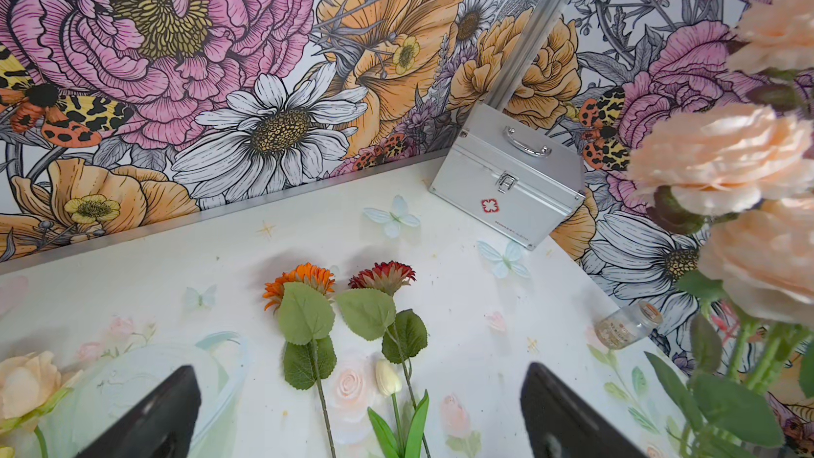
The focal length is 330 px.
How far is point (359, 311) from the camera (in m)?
0.495
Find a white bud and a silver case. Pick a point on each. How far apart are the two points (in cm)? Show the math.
White bud: at (389, 382), depth: about 43.3 cm
Silver case: at (519, 190), depth: about 65.0 cm
Offset across the image: about 36.5 cm
Depth offset = 65.0 - 43.3 = 21.7 cm
Total distance = sqrt(offset across the image^2 + depth offset^2) = sqrt(36.5^2 + 21.7^2) = 42.5 cm
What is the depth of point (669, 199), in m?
0.188
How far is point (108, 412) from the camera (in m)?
0.363
